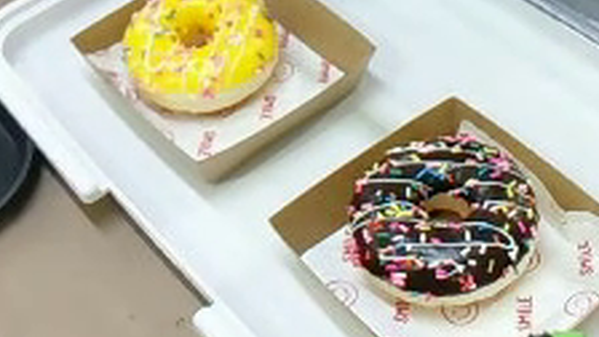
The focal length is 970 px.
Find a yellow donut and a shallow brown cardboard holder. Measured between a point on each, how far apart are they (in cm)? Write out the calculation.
Yellow donut: pixel (204, 41), depth ~ 57.7 cm
Shallow brown cardboard holder: pixel (292, 6), depth ~ 60.3 cm
Offset across the image ~ 5.7 cm
Depth offset = 60.3 - 57.7 = 2.6 cm
Total distance = sqrt(offset across the image**2 + depth offset**2) = sqrt(5.7**2 + 2.6**2) = 6.3 cm
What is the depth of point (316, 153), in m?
0.539
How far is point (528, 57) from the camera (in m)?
0.585
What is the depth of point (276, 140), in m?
0.542
